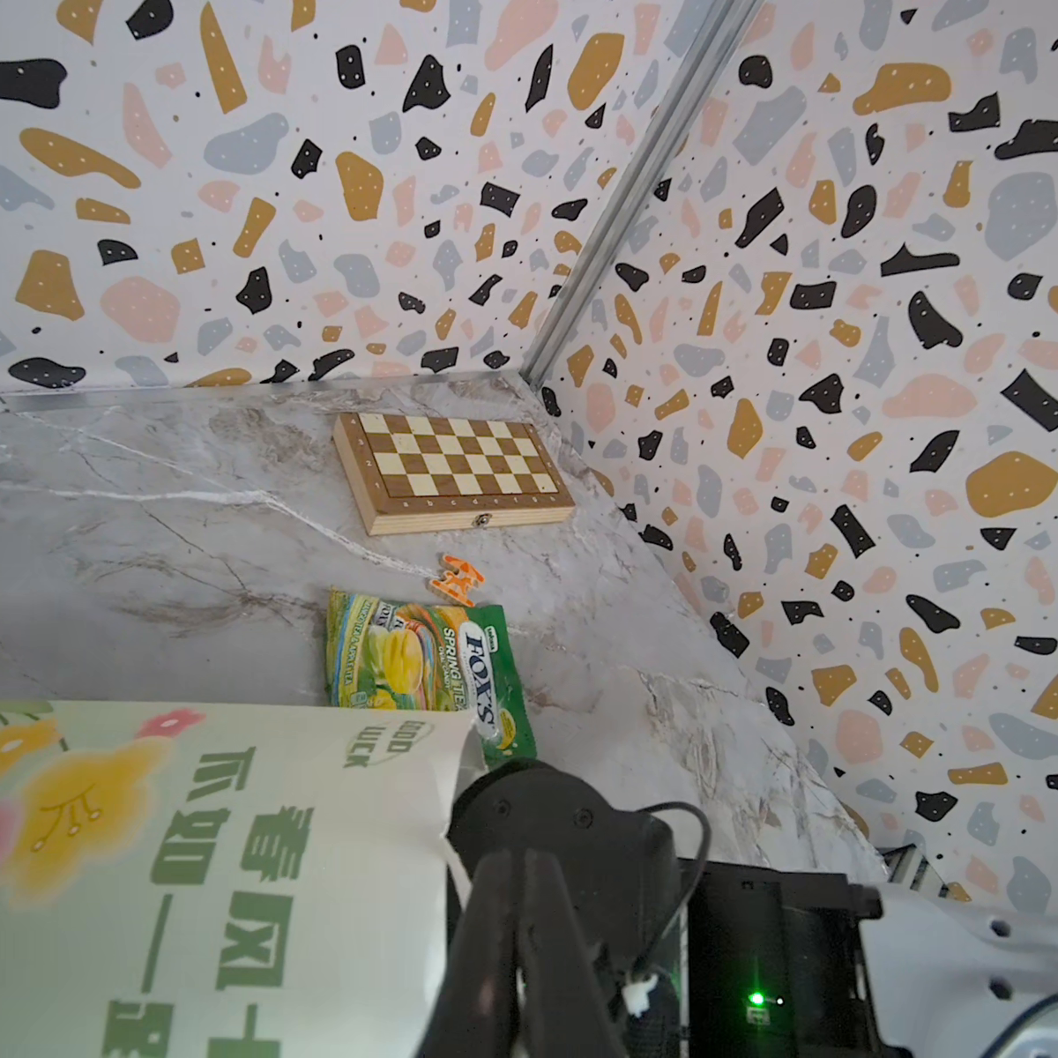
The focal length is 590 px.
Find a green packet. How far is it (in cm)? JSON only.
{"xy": [411, 655], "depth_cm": 45.4}
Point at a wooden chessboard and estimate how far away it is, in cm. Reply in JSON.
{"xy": [435, 472], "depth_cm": 58.8}
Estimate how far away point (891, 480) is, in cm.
61.3
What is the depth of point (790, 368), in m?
0.654
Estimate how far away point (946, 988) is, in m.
0.187
